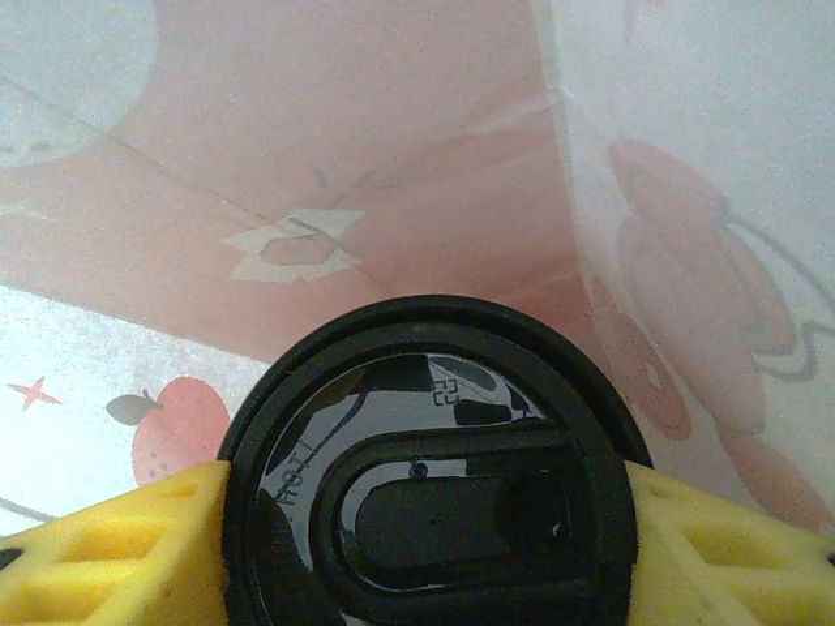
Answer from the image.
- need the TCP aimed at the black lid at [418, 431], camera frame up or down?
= up
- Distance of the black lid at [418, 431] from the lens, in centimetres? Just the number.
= 9.4
